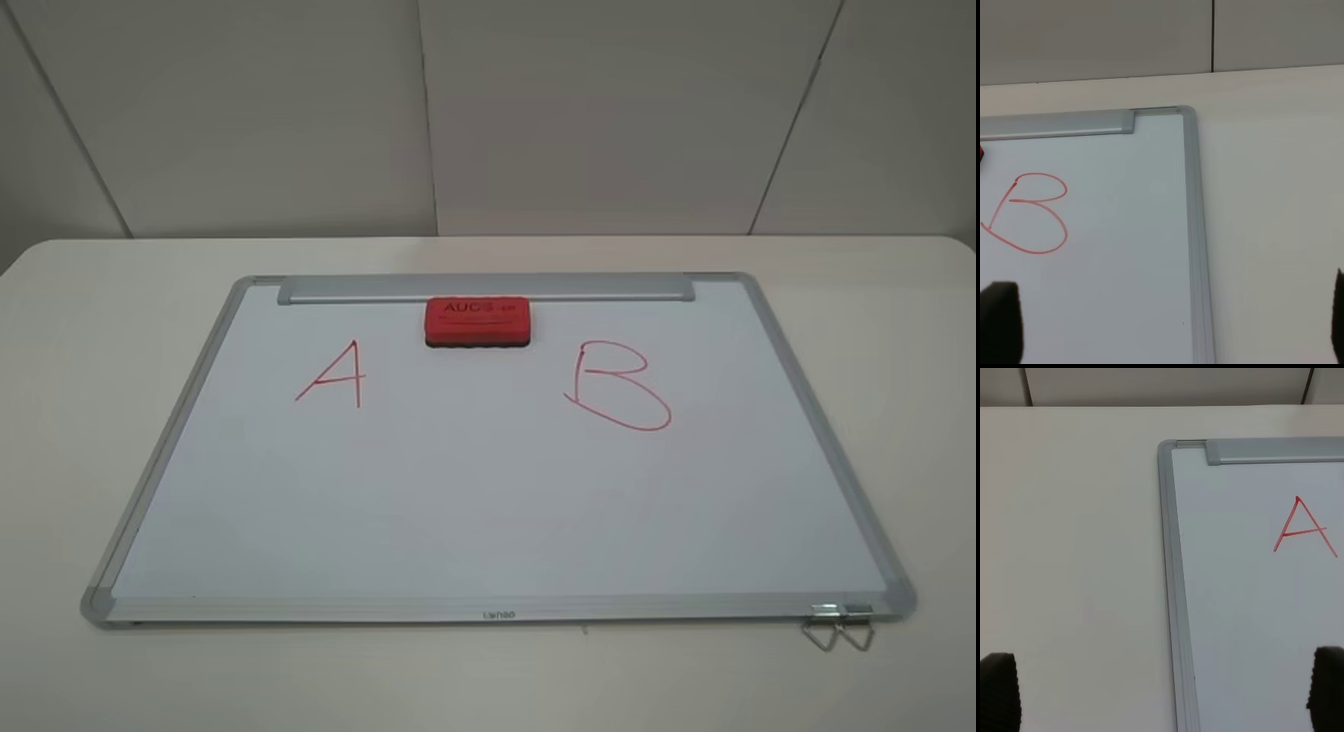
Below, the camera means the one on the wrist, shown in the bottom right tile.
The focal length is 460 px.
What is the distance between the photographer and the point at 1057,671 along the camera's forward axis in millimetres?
378

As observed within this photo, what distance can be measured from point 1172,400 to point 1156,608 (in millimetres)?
366

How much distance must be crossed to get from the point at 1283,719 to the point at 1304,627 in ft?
0.289

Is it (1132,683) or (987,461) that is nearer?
(1132,683)

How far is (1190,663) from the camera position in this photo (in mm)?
387

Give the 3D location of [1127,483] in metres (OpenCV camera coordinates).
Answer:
(-0.040, -0.078, 0.534)

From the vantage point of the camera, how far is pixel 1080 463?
1.821ft

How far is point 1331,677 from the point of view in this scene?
0.348ft

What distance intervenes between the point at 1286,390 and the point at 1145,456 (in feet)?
0.830

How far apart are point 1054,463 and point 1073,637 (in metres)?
0.242

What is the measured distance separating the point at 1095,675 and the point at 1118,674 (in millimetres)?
19

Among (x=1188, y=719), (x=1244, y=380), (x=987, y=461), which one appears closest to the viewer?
(x=1188, y=719)

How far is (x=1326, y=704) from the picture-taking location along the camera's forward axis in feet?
0.357

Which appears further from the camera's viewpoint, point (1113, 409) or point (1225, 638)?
point (1113, 409)

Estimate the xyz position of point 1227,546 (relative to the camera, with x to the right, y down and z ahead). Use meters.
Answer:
(0.067, -0.004, 0.475)

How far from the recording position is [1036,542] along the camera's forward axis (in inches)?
18.48

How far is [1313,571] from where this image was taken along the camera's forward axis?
0.457 m

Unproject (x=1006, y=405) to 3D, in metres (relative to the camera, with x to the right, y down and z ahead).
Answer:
(-0.223, -0.206, 0.656)

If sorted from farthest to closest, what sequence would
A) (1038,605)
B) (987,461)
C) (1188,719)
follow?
(987,461) > (1038,605) > (1188,719)

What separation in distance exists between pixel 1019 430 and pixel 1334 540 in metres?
0.405

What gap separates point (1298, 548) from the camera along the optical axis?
47.5 cm

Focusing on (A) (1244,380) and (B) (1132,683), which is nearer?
(B) (1132,683)

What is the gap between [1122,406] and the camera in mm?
670
